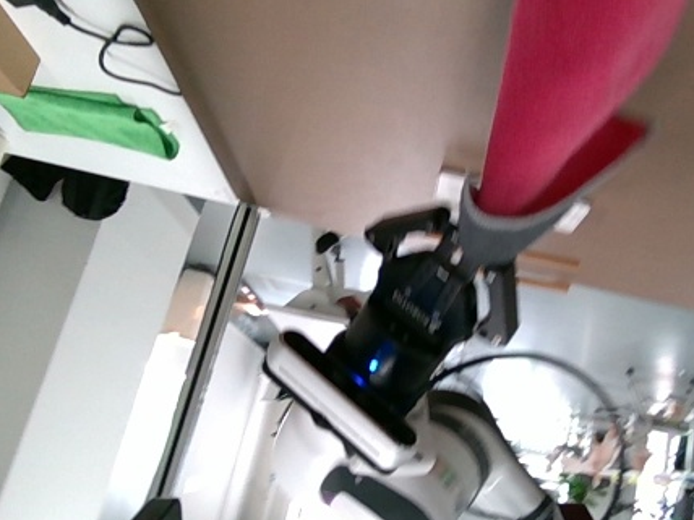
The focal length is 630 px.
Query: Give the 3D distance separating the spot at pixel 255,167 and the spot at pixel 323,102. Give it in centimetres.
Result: I'd say 31.5cm.
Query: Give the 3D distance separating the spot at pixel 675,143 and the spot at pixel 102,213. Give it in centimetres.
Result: I'd say 210.3cm.
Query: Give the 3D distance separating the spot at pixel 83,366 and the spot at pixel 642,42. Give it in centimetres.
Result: I'd say 260.9cm.
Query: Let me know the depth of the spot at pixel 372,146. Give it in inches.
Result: It's roughly 37.8in from the lens.
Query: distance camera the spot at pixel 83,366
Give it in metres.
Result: Maybe 2.641m.
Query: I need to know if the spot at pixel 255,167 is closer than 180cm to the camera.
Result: yes
